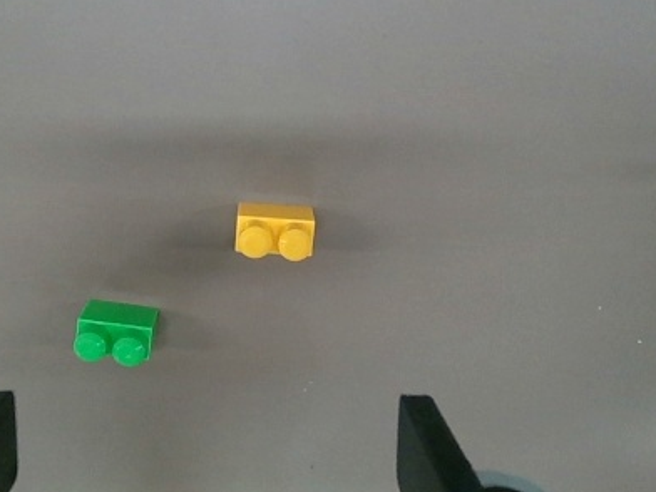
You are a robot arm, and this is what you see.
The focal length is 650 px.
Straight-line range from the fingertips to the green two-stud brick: 15in.
